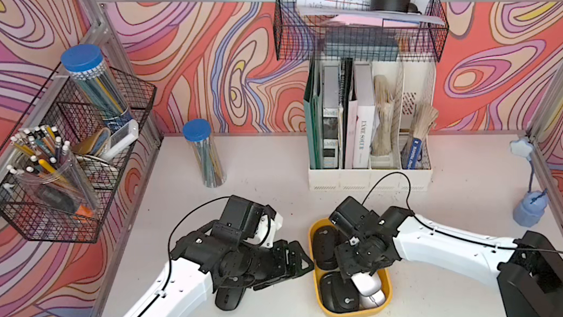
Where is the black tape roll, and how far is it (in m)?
(381, 0), 0.840 m
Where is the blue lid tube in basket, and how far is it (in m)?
(85, 64), 0.706 m
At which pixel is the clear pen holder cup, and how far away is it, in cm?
(40, 155), 61.2 cm
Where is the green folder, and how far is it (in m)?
(313, 102), 0.883 m
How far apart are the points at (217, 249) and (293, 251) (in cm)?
17.9
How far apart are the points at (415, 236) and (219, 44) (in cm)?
73.9
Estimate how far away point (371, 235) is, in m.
0.658
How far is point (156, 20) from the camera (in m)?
0.979
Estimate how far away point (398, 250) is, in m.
0.631
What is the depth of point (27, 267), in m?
0.743
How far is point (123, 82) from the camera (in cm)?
85.6
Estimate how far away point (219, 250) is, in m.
0.559
